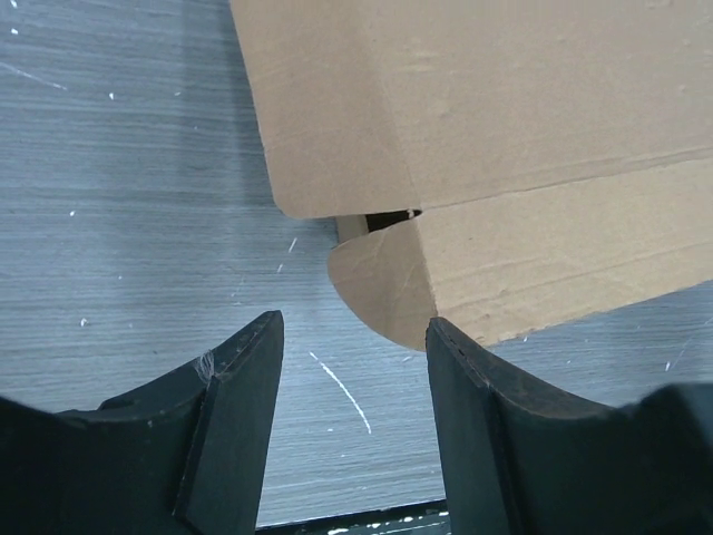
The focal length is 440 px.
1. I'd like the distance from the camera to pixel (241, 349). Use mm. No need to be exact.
109 millimetres
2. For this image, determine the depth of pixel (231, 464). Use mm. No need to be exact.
90 millimetres
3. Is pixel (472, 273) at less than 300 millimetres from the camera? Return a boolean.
true
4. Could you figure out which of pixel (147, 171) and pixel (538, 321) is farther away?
pixel (147, 171)
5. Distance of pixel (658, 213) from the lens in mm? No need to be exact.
213 millimetres
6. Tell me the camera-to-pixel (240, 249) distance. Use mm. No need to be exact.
283 millimetres
